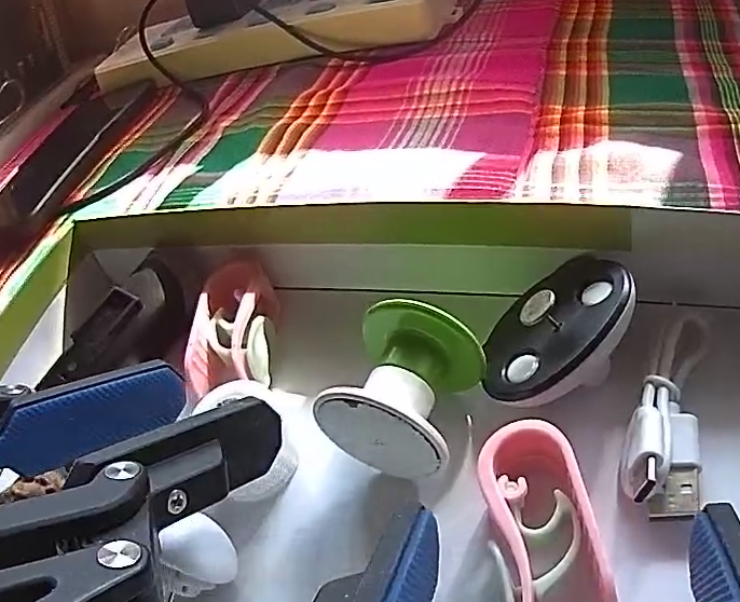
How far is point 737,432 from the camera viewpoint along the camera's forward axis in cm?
14.2

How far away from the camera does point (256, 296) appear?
20.3 cm

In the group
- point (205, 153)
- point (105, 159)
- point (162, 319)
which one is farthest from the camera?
point (105, 159)

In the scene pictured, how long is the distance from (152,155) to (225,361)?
0.201 meters

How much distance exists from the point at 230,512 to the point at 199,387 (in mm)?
39

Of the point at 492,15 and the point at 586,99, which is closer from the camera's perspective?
the point at 586,99

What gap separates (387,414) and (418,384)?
15mm

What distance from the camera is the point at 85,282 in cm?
24.9

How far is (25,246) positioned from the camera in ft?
1.063

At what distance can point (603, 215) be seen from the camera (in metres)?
0.164

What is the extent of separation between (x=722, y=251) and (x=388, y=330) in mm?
90

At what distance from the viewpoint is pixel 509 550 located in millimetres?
125

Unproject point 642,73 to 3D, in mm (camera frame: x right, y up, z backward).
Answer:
(124, 112, -287)

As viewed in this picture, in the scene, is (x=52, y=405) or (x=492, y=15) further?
(x=492, y=15)

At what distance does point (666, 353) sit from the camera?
0.506 feet

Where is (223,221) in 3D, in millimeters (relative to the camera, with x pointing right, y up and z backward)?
(-49, 26, -215)

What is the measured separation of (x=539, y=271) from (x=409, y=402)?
62 millimetres

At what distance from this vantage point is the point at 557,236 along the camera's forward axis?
0.572ft

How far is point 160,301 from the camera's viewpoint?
8.53 inches

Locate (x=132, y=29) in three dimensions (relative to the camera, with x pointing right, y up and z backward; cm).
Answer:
(-24.1, 25.4, -57.2)

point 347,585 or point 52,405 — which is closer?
point 347,585

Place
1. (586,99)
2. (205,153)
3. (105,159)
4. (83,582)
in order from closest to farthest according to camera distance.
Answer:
(83,582), (586,99), (205,153), (105,159)

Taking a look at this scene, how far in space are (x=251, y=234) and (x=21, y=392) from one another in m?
0.092
